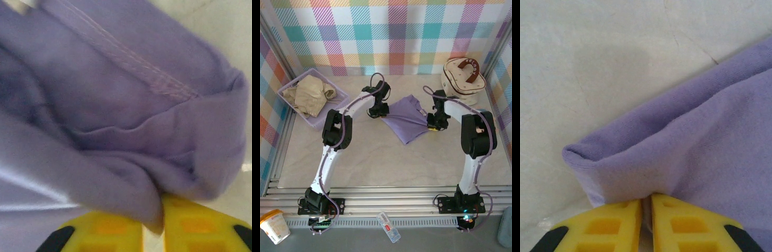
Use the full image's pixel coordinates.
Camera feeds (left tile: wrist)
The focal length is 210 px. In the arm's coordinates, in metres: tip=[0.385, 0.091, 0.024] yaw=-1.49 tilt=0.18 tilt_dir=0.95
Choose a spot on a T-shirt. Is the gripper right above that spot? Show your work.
T-shirt: pixel (142, 105)
Spot straight below the gripper: (153, 204)
Gap right in the picture ≈ -0.004 m
Gap up in the picture ≈ 0.045 m
Picture right, in the arm's axes = (cos(yaw), sin(yaw)) = (cos(-1.49), sin(-1.49)) = (0.081, -0.997)
Picture up, in the arm's axes = (-sin(yaw), cos(yaw)) = (0.997, 0.081)
Move = gap right · picture right + gap up · picture up = -0.004 · (0.081, -0.997) + 0.045 · (0.997, 0.081) = (0.045, 0.008) m
Target = tip + move = (0.385, 0.091) + (0.045, 0.008) = (0.430, 0.099) m
Length of the move = √(0.045² + 0.008²) = 0.046 m
Lined up (within 0.02 m)? 0.046 ≥ 0.02, so no
